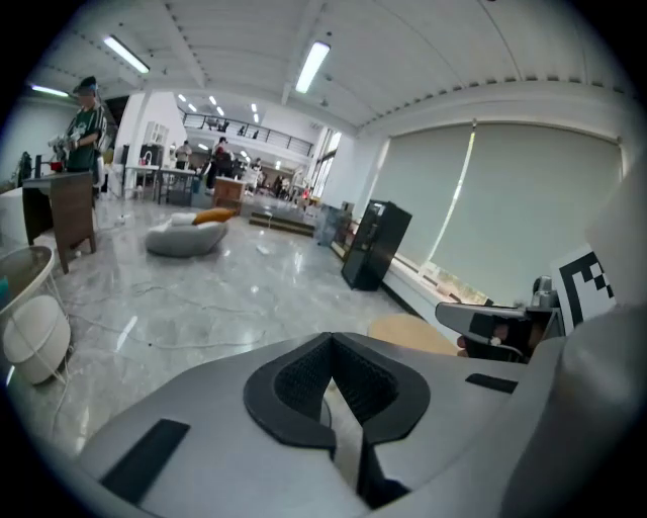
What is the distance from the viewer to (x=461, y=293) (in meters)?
1.39

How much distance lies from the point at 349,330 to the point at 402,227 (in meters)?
1.24

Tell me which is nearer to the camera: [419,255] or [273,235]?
[419,255]

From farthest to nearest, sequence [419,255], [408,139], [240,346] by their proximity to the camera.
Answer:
[408,139]
[419,255]
[240,346]

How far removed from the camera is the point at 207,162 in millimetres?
3216

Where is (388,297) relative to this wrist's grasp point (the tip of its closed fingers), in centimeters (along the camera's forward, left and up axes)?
(179.2, -77.6, -46.2)

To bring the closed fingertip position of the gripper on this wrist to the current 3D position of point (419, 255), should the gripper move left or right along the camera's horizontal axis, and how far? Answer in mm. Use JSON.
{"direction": "right", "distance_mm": 1187}

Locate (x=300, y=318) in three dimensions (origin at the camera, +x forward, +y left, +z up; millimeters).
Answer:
(1115, 212, -454)

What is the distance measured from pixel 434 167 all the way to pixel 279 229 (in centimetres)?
302.0

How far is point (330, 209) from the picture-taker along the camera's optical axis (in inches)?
114.06

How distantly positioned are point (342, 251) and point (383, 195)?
1.30 m

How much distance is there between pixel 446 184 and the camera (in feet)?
5.14

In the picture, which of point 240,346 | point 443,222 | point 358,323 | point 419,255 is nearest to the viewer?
point 240,346

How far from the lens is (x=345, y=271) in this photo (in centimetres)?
200.0

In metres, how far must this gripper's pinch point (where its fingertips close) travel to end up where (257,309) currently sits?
1.12

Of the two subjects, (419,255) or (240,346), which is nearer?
(240,346)

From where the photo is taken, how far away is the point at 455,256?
142.4 cm

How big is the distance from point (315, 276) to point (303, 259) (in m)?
0.46

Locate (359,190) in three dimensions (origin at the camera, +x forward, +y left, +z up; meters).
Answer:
(3.056, -0.648, 1.435)

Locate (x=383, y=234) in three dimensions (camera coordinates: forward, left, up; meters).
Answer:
(1.590, -0.591, 0.263)

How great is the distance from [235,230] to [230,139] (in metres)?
7.58

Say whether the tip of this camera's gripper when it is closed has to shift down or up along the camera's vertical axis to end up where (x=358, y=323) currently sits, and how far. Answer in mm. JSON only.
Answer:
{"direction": "down", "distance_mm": 510}

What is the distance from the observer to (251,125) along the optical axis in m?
6.10

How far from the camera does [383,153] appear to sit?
2.70 meters

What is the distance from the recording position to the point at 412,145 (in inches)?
81.28

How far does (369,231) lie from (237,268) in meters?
1.46
